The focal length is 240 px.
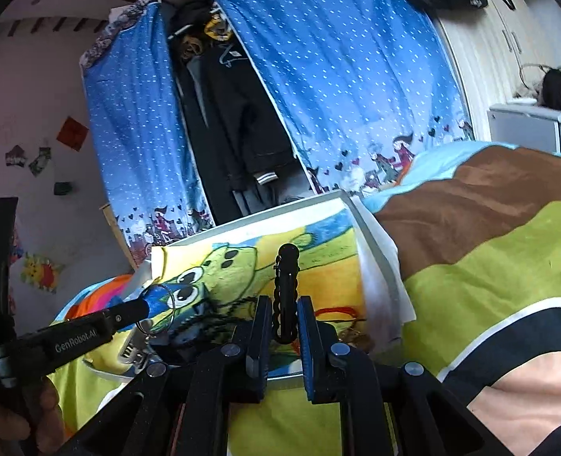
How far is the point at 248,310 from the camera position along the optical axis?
9.26 inches

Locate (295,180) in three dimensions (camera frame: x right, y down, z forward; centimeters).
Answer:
(7.2, -22.4, 112.6)

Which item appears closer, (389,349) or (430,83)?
(389,349)

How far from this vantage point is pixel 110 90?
81.8 centimetres

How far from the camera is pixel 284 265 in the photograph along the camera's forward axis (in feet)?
0.405

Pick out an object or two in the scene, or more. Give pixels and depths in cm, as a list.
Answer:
- black hair clip (286, 282): 11.8 cm

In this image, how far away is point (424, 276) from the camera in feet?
0.619

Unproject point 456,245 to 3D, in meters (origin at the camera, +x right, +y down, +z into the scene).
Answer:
(0.178, 0.015, 0.197)

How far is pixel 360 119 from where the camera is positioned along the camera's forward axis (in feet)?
2.387

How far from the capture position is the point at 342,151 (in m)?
0.781

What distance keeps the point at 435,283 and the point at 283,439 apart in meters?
0.177

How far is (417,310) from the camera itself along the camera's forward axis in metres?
0.166

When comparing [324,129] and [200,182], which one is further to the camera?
[200,182]

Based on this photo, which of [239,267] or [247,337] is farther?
[239,267]

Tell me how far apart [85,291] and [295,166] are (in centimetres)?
99.0

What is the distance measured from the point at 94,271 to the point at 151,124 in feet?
5.599

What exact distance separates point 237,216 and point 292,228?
69.9cm

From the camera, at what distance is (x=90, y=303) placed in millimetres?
495
